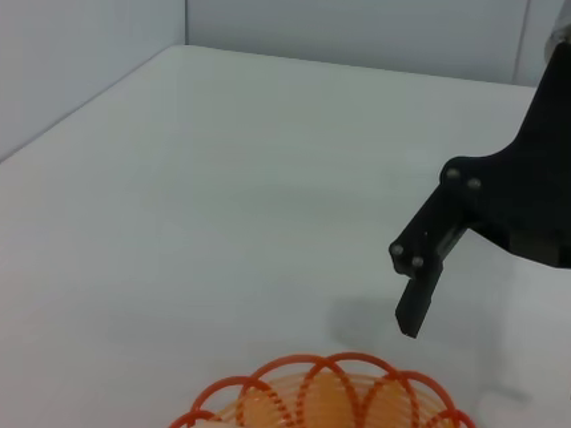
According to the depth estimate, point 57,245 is 21.9 in from the camera.
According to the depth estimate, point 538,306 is 20.7 in from the camera.
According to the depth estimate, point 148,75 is 34.2 in from the camera.
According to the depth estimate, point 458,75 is 36.5 in from the camera.
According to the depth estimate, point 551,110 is 15.1 in from the camera.
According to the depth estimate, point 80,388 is 17.1 in from the camera.
